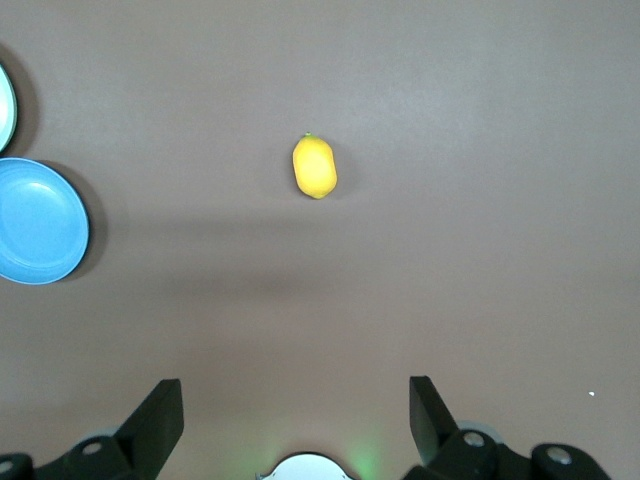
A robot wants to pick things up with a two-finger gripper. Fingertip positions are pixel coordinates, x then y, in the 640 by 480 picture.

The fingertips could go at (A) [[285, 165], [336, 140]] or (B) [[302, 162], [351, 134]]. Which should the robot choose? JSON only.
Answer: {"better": "A", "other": "finger_hits_object"}

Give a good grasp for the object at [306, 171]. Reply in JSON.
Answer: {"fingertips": [[288, 172], [341, 160]]}

